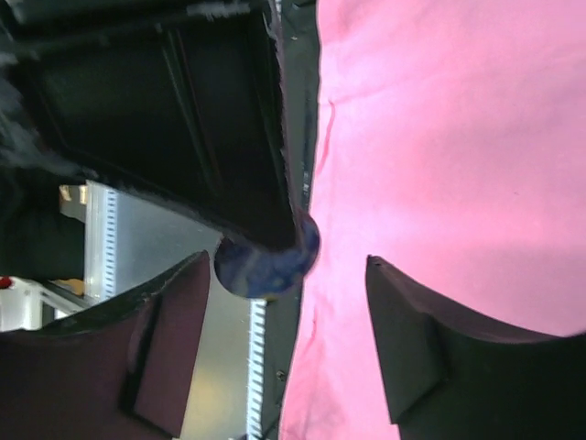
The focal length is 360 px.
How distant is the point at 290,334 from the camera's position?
36.9 centimetres

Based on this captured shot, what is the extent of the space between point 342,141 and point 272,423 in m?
0.31

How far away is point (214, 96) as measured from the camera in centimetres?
9.5

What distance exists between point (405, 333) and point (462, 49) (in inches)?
9.83

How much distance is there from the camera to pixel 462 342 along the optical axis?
0.07 metres

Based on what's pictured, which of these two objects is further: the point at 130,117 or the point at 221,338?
the point at 221,338

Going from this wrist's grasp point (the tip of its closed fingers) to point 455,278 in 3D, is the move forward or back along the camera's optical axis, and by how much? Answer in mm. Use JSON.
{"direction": "forward", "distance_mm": 120}

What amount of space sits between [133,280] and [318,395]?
1.231 ft

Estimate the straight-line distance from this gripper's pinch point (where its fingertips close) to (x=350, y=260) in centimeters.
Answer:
18.6

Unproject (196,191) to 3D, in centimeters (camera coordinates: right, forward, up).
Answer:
(-2.9, 10.5, 0.8)

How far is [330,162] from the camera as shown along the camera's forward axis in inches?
13.41

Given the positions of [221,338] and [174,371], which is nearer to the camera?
[174,371]

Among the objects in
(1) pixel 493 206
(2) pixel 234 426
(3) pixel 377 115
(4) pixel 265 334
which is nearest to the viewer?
(1) pixel 493 206

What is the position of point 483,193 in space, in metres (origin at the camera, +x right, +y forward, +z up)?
(0.137, 0.257, 0.019)

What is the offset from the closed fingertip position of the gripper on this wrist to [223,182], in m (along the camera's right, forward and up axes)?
(-0.018, -0.042, 0.029)

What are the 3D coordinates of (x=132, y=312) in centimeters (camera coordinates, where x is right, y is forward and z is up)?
(-3.8, 8.4, -2.2)

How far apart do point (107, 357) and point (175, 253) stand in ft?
1.50

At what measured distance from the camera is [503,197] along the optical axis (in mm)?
249

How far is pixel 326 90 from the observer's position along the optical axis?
0.34m

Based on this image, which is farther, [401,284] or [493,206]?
[493,206]

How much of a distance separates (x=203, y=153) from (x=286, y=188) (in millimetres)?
29

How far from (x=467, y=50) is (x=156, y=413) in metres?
0.30

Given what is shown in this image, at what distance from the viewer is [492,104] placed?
0.25 metres

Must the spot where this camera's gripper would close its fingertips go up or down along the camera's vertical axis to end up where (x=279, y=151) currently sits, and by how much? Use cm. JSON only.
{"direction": "up", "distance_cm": 3.8}

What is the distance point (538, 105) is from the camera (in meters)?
0.24

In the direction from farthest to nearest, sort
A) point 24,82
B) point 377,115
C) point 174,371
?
point 377,115 > point 174,371 > point 24,82

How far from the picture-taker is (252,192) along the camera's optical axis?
0.11m
